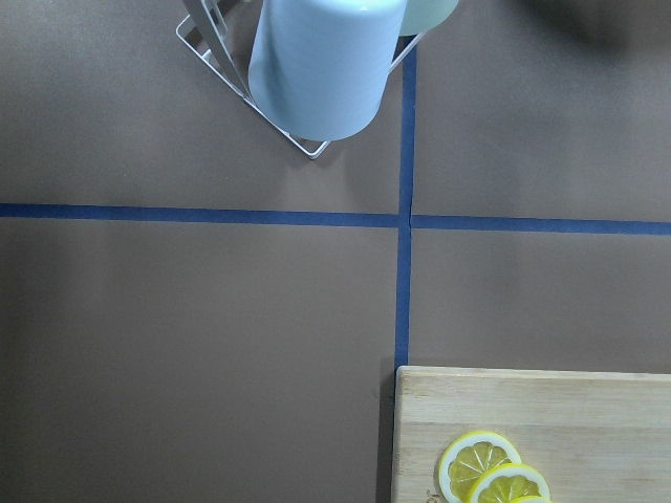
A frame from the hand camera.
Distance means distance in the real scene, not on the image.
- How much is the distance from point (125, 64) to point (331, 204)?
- 7.1 inches.
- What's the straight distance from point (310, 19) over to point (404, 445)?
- 11.0 inches.
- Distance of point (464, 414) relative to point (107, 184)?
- 12.0 inches.
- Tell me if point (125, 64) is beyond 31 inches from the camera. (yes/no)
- No.
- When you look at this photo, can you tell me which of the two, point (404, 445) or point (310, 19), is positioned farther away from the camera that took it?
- Point (404, 445).
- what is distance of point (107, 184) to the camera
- 13.9 inches.
